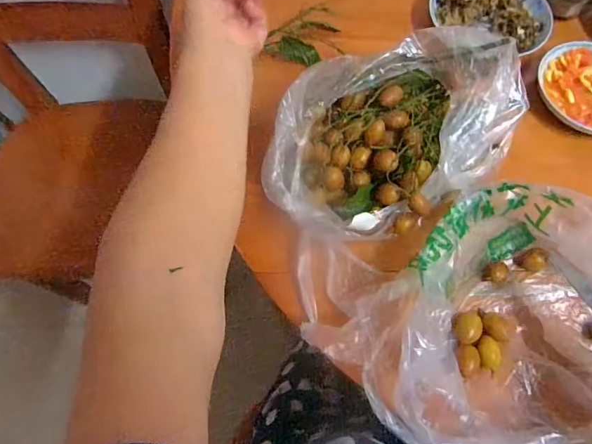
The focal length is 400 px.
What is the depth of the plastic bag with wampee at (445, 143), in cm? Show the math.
Endpoints: (261, 179), (527, 96)
Physical size ≈ 28.5 cm
Size in pixels = √((527 − 261)² + (179 − 96)²) = 279 px
Distance = focal length × physical size ÷ size in pixels = 400 × 28.5 ÷ 279 = 40.9 cm
